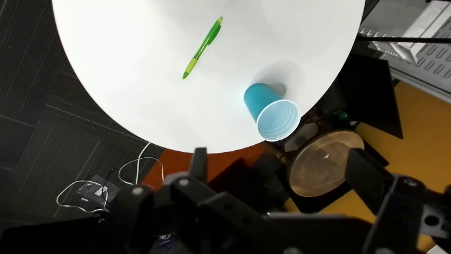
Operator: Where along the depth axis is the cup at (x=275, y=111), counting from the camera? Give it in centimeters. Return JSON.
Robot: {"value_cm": 56.2}
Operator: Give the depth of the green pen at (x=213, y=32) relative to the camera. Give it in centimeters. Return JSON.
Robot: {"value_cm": 49.4}
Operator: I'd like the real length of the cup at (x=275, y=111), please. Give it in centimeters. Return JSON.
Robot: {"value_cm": 12.8}
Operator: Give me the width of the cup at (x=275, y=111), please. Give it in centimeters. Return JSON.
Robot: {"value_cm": 8.6}
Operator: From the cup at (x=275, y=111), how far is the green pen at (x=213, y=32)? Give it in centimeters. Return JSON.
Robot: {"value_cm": 20.8}
